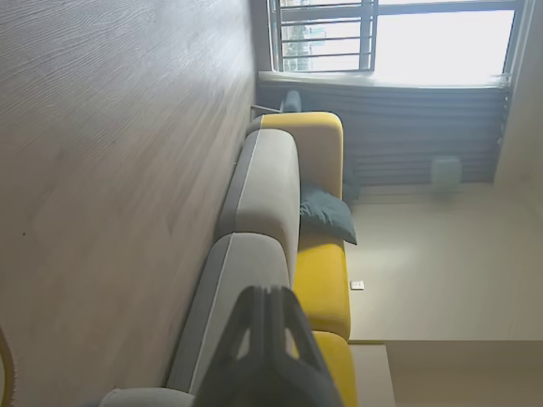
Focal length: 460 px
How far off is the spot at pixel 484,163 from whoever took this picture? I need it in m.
Its depth is about 3.66 meters.
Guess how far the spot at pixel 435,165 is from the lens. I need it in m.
Estimated at 3.59 meters.
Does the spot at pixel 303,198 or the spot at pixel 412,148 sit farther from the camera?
The spot at pixel 412,148, I'd say.
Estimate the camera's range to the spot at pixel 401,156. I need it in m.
Around 3.66 meters.
